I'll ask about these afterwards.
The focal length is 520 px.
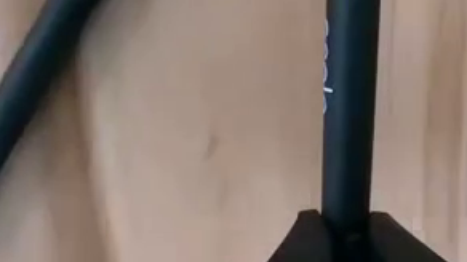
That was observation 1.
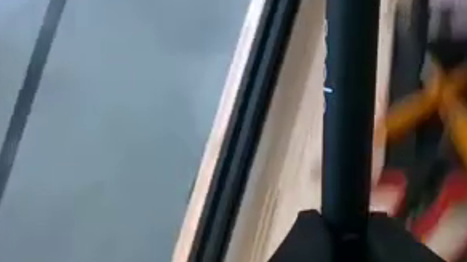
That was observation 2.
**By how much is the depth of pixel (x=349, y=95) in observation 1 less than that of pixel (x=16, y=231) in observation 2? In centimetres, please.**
171.6 centimeters

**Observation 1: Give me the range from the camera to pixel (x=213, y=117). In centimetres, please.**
13.7 centimeters

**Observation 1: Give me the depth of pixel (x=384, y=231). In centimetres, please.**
9.0 centimeters

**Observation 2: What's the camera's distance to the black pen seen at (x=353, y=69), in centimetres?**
8.8 centimeters

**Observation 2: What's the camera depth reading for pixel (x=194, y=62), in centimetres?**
157.5 centimeters

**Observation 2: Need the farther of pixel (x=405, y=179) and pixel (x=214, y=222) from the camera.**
pixel (x=214, y=222)

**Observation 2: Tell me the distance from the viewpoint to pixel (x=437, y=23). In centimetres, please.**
33.2 centimeters

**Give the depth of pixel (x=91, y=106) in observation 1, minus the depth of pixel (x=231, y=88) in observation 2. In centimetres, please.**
-28.1 centimeters

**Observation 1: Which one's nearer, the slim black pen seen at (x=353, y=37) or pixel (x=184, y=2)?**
the slim black pen seen at (x=353, y=37)

